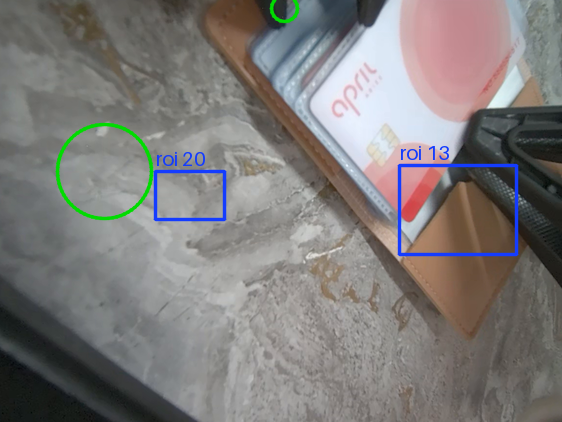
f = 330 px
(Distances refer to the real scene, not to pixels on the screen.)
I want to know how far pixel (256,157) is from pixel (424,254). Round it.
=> around 7 centimeters
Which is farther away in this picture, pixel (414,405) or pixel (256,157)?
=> pixel (414,405)
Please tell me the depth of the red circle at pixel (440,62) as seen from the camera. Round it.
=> around 10 centimeters
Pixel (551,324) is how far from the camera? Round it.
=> around 19 centimeters
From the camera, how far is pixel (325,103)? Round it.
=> around 9 centimeters
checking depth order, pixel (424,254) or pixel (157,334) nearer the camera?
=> pixel (157,334)
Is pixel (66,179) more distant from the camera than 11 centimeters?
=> no
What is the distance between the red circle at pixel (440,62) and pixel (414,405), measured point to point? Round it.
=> around 14 centimeters
